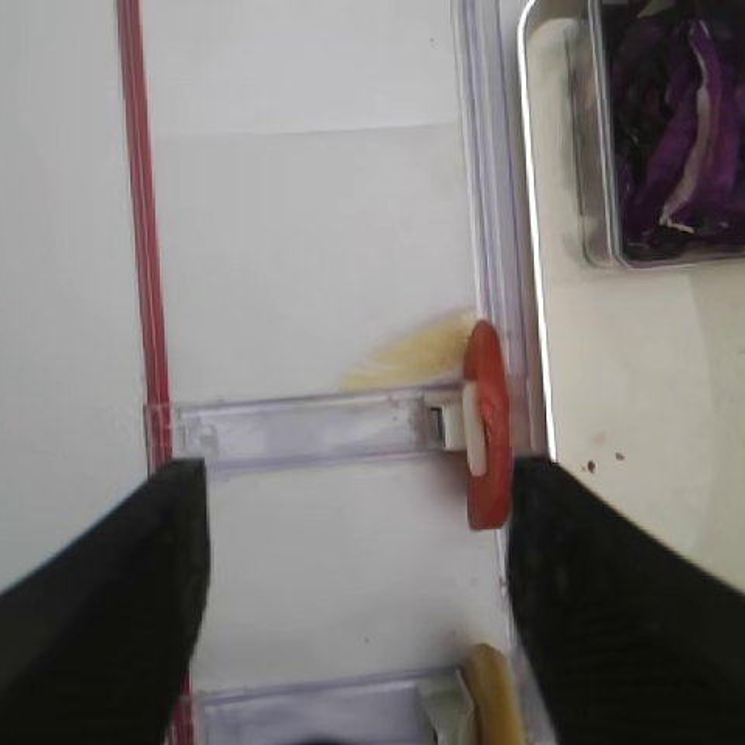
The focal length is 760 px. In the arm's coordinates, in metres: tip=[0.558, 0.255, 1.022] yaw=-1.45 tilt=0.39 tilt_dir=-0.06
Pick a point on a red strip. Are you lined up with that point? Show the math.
Red strip: pixel (131, 34)
Where the gripper would land: (316, 397)
Error right in the image: about -0.087 m
Error up in the image: about 0.175 m
Image right, in the arm's axes = (cos(yaw), sin(yaw)) = (cos(-1.45), sin(-1.45)) = (0.121, -0.993)
Image up, in the arm's axes = (-sin(yaw), cos(yaw)) = (0.993, 0.121)
Move = error right * image right + error up * image up = -0.087 * (0.121, -0.993) + 0.175 * (0.993, 0.121) = (0.163, 0.108) m
Goal = tip + move = (0.558, 0.255) + (0.163, 0.108) = (0.721, 0.363) m
Length of the move = sqrt(0.163^2 + 0.108^2) = 0.196 m
Lined up (within 0.02 m)? 0.196 >= 0.02, so no
